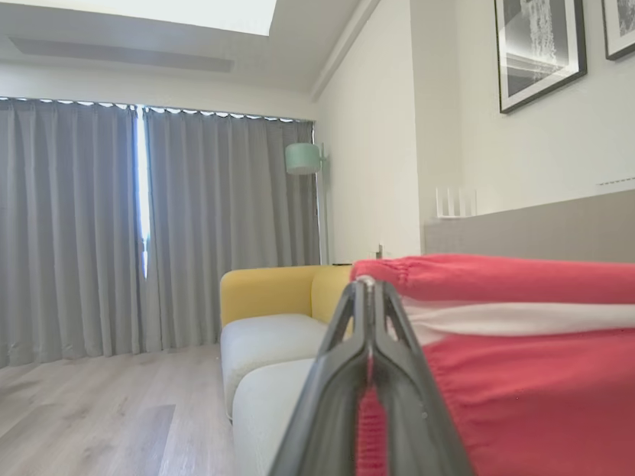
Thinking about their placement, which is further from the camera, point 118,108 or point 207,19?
point 118,108

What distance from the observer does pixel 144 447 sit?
151.8 centimetres

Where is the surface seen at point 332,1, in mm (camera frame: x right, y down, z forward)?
(97, -1489, 2439)

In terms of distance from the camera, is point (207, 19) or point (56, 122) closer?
point (207, 19)

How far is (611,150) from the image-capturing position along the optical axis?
1119 mm

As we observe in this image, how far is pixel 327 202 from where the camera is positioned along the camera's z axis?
332.5 cm

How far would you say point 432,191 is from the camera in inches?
71.44

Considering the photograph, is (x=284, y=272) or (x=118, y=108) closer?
(x=284, y=272)

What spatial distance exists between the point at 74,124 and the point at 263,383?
2967mm

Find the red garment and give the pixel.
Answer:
(604, 415)

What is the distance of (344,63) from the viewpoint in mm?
2834

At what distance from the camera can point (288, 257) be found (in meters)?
3.52

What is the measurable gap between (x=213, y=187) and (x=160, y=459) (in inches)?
94.23

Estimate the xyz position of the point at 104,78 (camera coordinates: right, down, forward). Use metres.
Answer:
(-1.688, -1.271, 3.252)

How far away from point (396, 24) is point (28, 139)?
2851mm

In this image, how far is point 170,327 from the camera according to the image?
3243 mm

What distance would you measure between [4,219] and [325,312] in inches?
100.61

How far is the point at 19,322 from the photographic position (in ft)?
9.81
